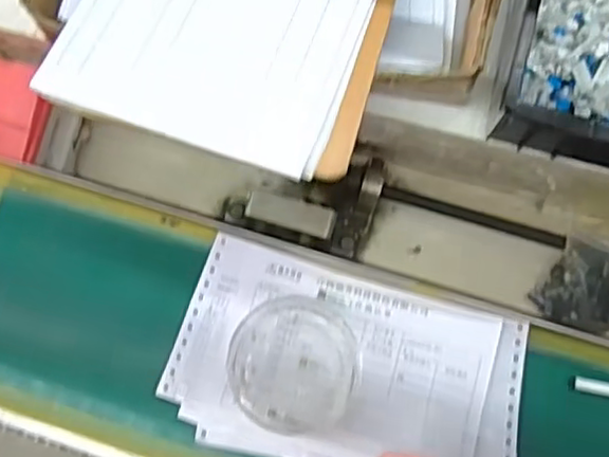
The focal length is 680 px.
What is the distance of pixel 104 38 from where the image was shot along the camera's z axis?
49.4 centimetres

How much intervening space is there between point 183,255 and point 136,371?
9.9 cm

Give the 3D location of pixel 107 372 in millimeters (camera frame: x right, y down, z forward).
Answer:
(-158, 115, 542)

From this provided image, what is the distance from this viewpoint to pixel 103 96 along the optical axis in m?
0.474

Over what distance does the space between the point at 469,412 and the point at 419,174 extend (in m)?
0.255

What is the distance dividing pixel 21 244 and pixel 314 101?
27.7 cm

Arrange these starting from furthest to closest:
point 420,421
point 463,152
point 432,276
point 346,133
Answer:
point 432,276 > point 463,152 > point 420,421 > point 346,133

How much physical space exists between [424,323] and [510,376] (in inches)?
2.97

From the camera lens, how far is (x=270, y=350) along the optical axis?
547mm

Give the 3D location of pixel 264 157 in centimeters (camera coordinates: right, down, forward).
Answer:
(-2.8, -5.0, 46.6)

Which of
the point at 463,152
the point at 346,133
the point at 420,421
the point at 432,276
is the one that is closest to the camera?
the point at 346,133

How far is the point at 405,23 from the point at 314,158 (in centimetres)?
16.1

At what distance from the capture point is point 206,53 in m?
0.503

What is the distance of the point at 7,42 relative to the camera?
60.7 centimetres

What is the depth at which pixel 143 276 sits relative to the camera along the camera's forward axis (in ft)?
1.811

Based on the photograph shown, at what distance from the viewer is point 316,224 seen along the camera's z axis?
633 mm

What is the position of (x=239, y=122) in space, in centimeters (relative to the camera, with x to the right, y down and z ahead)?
(-4.7, -7.6, 47.9)

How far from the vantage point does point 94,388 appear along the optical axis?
54.0 cm

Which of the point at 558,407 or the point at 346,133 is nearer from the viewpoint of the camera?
the point at 346,133

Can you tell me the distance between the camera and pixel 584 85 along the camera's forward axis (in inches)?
21.85

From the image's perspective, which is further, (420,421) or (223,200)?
(223,200)

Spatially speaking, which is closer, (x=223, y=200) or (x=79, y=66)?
(x=79, y=66)

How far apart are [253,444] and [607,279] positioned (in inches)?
13.98
